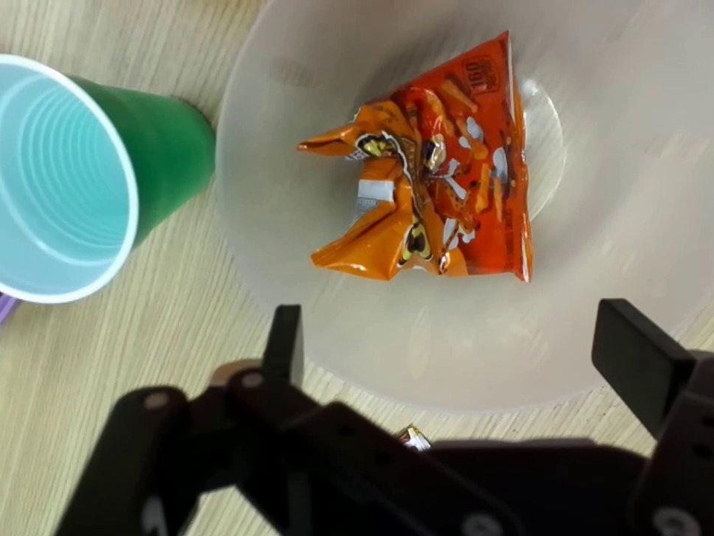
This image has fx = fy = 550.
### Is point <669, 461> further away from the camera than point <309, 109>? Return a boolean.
false

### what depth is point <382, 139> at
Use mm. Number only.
244

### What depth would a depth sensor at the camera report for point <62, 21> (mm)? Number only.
299

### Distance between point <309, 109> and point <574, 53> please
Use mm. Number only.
130

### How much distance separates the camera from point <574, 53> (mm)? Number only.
264

